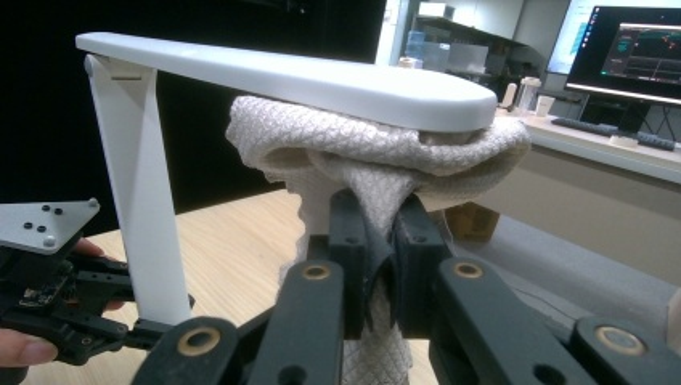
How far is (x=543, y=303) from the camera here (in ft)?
5.187

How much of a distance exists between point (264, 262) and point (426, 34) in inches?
182.20

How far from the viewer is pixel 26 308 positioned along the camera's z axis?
20.1 cm

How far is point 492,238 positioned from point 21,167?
7.120ft

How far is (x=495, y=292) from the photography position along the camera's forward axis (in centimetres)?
6.3

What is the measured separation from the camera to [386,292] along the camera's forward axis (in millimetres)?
87

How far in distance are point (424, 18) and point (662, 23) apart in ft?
10.994

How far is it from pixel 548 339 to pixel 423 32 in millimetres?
4854

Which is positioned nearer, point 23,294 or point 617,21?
point 23,294

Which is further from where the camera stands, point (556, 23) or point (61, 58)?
point (556, 23)

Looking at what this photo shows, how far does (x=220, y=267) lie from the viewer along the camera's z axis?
50.4 cm

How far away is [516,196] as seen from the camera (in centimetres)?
156.4

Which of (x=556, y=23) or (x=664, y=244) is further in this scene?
(x=556, y=23)

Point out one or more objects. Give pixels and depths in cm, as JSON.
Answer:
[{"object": "white cloth", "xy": [378, 153], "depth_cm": 8.8}]

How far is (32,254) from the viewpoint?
0.197 meters

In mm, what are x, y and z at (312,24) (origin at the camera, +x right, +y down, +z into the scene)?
(-113, -689, 1426)

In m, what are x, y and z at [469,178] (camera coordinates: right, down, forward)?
(0.036, -0.004, 0.095)

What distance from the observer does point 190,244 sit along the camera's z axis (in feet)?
1.789
